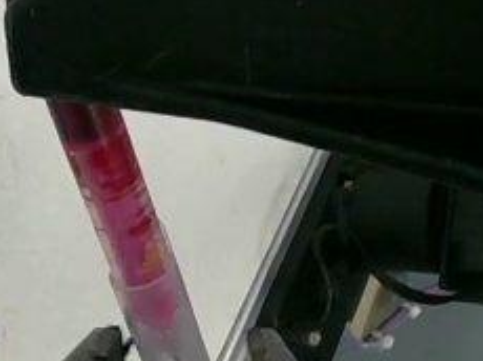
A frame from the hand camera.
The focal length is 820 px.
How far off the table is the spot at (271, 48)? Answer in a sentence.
Measured up from the table, the spot at (271, 48) is at 19.2 centimetres.
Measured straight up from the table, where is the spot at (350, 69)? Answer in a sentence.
Measured up from the table, the spot at (350, 69) is at 20.0 centimetres.
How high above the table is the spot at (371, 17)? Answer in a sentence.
Relative to the table, the height of the spot at (371, 17) is 20.3 centimetres.
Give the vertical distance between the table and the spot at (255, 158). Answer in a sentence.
The spot at (255, 158) is 0.0 centimetres above the table.
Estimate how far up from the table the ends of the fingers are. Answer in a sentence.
The tool tip's height over the table is 15.1 centimetres.
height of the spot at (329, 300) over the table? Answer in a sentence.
Measured up from the table, the spot at (329, 300) is at 1.9 centimetres.
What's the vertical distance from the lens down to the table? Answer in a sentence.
The lens's height over the table is 24.3 centimetres.
